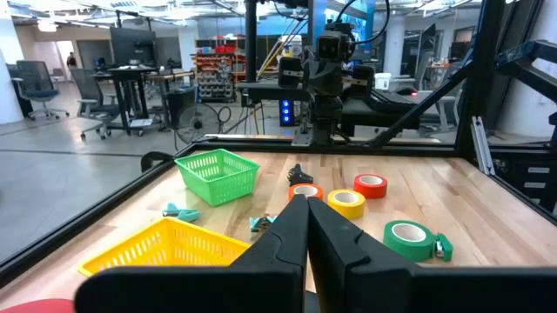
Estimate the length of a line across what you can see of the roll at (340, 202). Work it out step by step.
Physical size: about 5.7 cm
Opposite edges: (328, 201), (363, 206)
Size in the image = sqrt((363 - 328)^2 + (206 - 201)^2) = 35 px
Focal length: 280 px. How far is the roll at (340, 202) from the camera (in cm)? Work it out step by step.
Depth = focal length * physical size / size in the image = 280 * 5.7 / 35 = 45.6 cm
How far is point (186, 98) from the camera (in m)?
3.09
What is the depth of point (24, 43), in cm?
390.2
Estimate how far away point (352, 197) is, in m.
0.48
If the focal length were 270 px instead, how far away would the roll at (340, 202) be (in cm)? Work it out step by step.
Depth = focal length * physical size / size in the image = 270 * 5.7 / 35 = 44.0 cm
